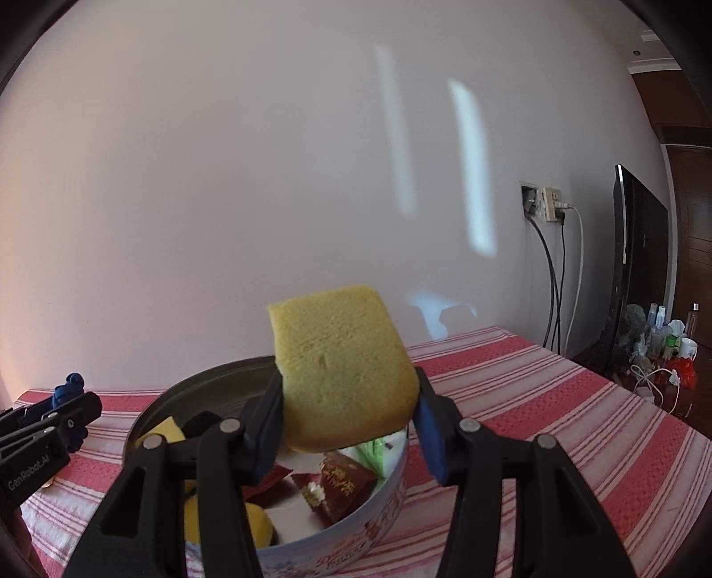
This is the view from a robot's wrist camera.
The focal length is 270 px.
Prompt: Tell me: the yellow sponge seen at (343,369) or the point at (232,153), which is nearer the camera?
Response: yellow sponge seen at (343,369)

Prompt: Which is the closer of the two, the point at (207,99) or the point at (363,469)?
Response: point at (363,469)

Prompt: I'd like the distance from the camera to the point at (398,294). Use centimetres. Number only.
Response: 45.3

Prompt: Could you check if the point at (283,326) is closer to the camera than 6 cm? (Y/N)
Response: N

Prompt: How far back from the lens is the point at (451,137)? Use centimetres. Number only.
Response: 40.9

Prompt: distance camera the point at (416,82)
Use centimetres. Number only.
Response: 36.8

